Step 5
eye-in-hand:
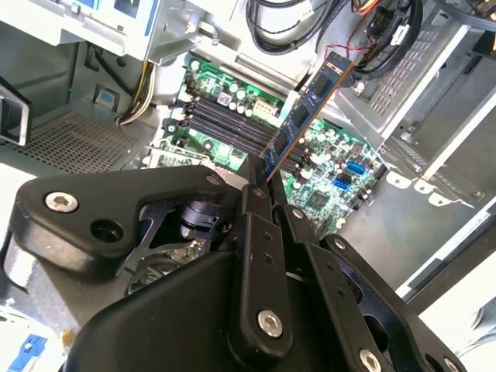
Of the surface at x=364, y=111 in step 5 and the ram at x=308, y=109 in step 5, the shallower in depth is the ram at x=308, y=109 in step 5.
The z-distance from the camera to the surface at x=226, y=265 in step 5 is 3.2 inches.
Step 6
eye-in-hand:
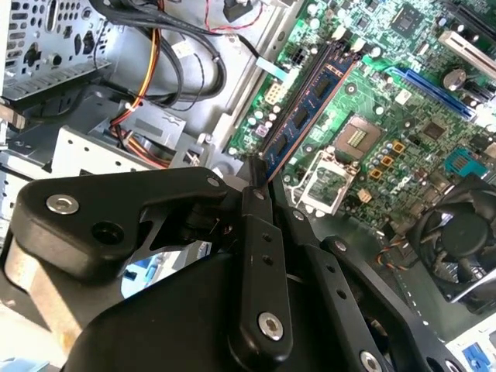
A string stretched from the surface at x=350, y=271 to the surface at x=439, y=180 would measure 12.0 inches.
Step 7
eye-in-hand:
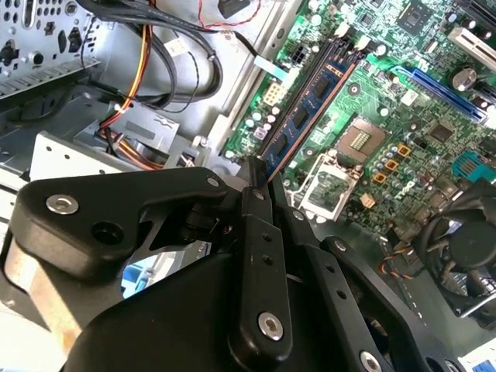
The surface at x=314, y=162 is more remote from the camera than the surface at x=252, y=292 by 10.3 inches.
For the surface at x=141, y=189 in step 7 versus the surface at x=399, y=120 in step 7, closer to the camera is the surface at x=141, y=189 in step 7.
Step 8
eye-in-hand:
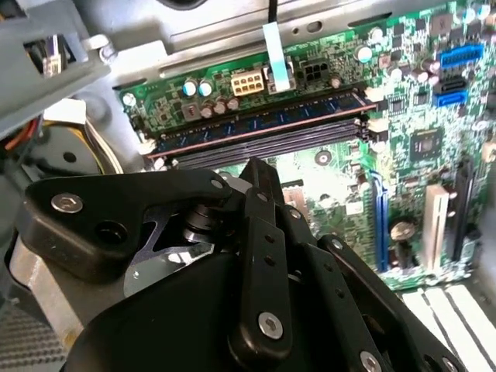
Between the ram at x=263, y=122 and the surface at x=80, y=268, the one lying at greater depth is the ram at x=263, y=122.
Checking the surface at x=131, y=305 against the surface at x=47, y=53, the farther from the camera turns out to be the surface at x=47, y=53.
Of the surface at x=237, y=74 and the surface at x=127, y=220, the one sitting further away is the surface at x=237, y=74.
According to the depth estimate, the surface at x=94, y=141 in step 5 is 10.8 inches from the camera.
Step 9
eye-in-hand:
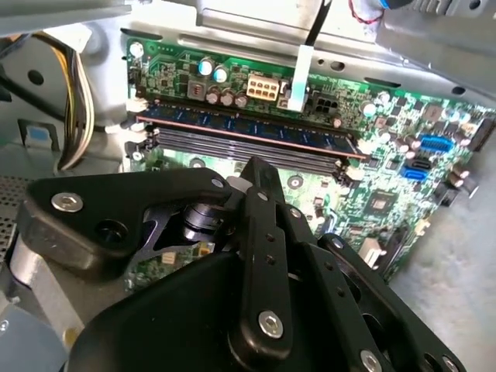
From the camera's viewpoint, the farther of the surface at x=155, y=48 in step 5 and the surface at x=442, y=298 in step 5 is the surface at x=442, y=298 in step 5.
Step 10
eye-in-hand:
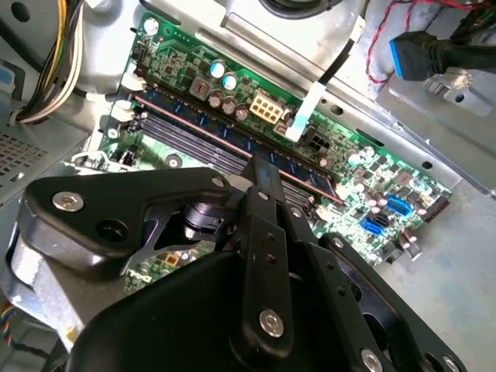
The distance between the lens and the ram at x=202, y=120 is 7.1 inches.
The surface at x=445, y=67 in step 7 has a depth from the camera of 10.9 inches.
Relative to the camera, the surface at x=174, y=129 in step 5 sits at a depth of 13.2 inches.
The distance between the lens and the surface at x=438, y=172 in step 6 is 13.7 inches.
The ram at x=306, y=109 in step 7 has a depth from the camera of 11.5 inches.
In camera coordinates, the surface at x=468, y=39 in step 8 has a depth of 7.1 inches.
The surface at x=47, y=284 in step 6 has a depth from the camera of 2.5 inches.
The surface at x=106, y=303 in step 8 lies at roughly 2.5 inches from the camera.
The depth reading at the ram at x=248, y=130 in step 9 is 7.2 inches.
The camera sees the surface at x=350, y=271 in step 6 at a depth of 4.1 inches.
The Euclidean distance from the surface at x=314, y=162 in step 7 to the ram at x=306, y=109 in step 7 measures 2.5 inches.
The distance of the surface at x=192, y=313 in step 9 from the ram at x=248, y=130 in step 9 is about 5.2 inches.
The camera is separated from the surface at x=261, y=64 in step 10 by 7.6 inches.
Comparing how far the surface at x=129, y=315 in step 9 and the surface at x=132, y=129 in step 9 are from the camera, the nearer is the surface at x=129, y=315 in step 9.
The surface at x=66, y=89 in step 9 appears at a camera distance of 8.2 inches.
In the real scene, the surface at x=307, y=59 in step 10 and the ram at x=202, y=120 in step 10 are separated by 3.1 inches, point to point.
